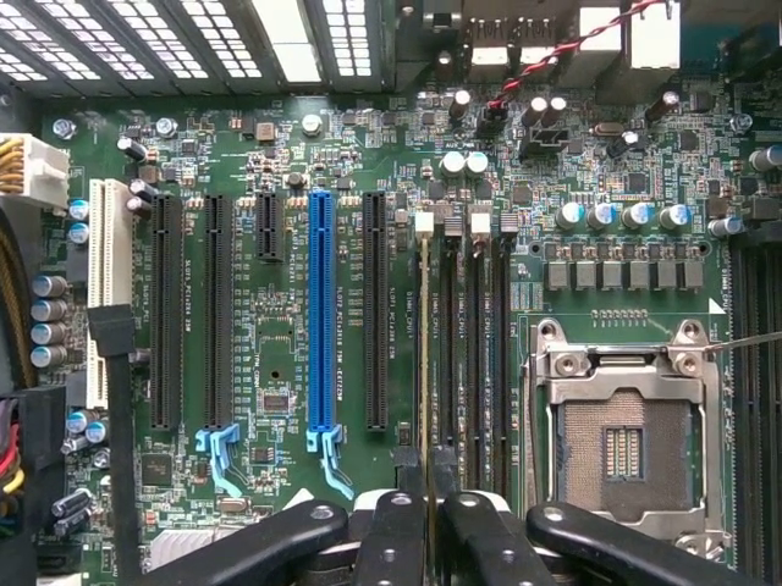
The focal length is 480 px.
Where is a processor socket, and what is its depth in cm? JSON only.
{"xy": [623, 453], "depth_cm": 18.5}
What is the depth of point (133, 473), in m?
0.185
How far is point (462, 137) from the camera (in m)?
0.191
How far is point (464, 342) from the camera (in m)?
0.187
